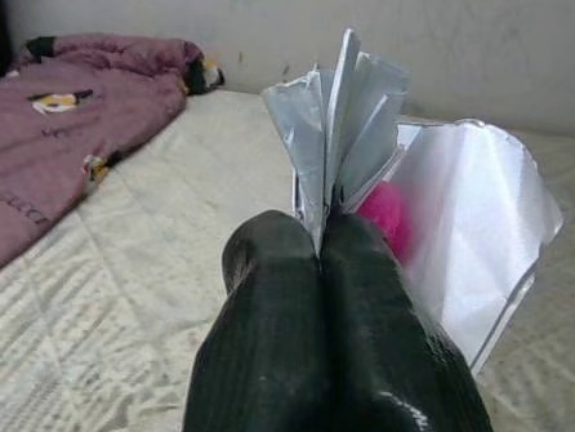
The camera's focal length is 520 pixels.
Comparing the point at (112, 308) with the point at (435, 284), the object at greater depth is the point at (112, 308).
The camera is separated from the point at (320, 156) by 101 millimeters.
The distance from the camera to the point at (231, 204) comes out to 831 millimeters.
The distance between the lens and the point at (148, 152) is 967 millimeters.
For the point at (186, 254) versus the point at (489, 26), the deeper object is the point at (489, 26).
The straight-line distance between the point at (489, 26) and the point at (231, 204) is 688 millimeters.
